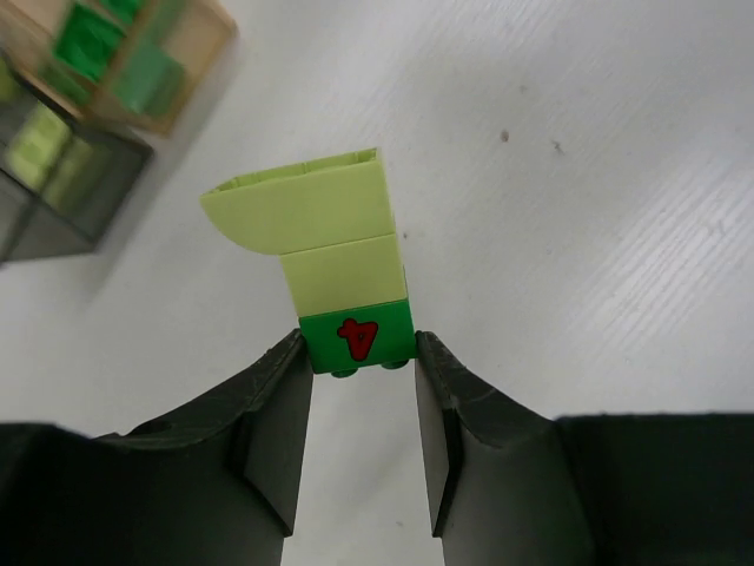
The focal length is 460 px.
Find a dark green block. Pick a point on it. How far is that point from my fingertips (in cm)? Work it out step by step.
Where the fingertips would meet: at (362, 340), depth ≈ 14.9 cm
Dark green block: at (394, 344), depth ≈ 13.2 cm
Ahead = object depth - fingertip depth = 13.2 - 14.9 = -1.7 cm
Right of the fingertips ≈ 1.0 cm
Down from the fingertips ≈ 0.0 cm
Straight-line distance = √(ahead² + right² + down²) = √((-1.7)² + 1.0² + 0.0²) = 2.0 cm
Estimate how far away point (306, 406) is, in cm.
13.5
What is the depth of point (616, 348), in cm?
23.8
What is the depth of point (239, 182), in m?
0.132
